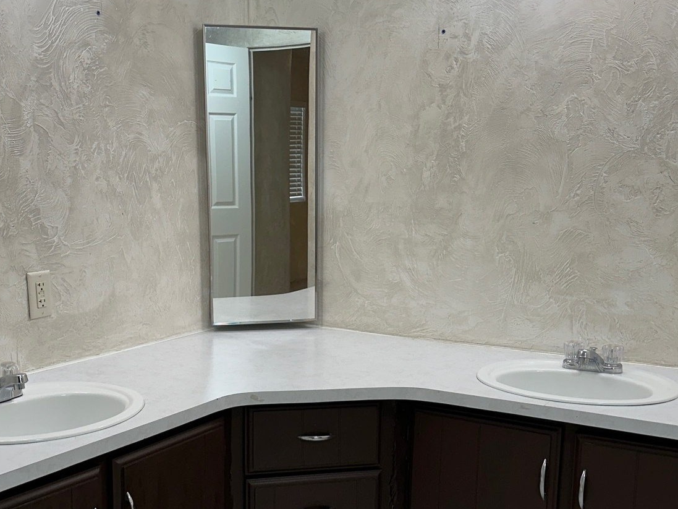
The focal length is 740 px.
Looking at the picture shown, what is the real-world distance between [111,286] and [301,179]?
0.72m

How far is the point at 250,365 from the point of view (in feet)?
6.67

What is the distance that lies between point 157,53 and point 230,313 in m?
0.86

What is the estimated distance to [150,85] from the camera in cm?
220

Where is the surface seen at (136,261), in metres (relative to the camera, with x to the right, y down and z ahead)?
(-0.61, 0.02, 2.20)

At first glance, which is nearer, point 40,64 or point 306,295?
point 40,64

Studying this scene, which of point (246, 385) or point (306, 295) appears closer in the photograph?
point (246, 385)

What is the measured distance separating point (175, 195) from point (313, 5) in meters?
0.78

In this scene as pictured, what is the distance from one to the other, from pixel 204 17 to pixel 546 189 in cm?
121

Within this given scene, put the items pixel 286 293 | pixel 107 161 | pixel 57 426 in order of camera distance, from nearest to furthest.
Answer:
pixel 57 426
pixel 107 161
pixel 286 293

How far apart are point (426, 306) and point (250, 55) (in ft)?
3.23

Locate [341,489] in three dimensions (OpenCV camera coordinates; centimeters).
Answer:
(1, 62, 193)

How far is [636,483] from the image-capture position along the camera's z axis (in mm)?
1682

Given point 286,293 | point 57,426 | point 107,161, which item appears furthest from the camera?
point 286,293

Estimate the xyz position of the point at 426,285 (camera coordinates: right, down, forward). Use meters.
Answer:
(0.28, 0.10, 2.38)

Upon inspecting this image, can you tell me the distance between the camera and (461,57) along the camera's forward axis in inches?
88.8

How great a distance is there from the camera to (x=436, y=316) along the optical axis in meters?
2.37

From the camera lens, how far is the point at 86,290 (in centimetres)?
205

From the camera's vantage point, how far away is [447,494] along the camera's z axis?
1.90 m

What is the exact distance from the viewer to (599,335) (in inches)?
85.3

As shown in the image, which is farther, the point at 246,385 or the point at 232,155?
the point at 232,155

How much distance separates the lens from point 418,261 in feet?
7.81

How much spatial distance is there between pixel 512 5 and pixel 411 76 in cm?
36
